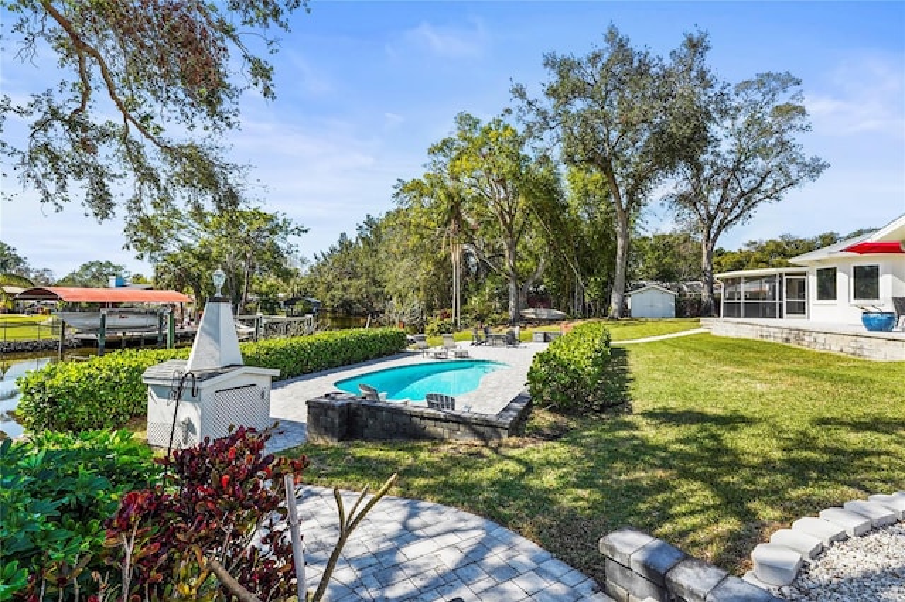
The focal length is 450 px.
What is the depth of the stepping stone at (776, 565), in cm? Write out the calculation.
Endpoints: (751, 560), (803, 560)
Physical size ≈ 36.0 cm
Size in the image = 803 - 751 = 52 px
Depth = focal length · physical size / size in the image = 450 · 36.0 / 52 = 311.5 cm
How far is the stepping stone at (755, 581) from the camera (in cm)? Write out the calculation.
Endpoints: (745, 573), (772, 591)
Physical size ≈ 22.6 cm
Size in the image = √((772 - 745)² + (591 - 573)²) = 32 px
Depth = focal length · physical size / size in the image = 450 · 22.6 / 32 = 317.8 cm
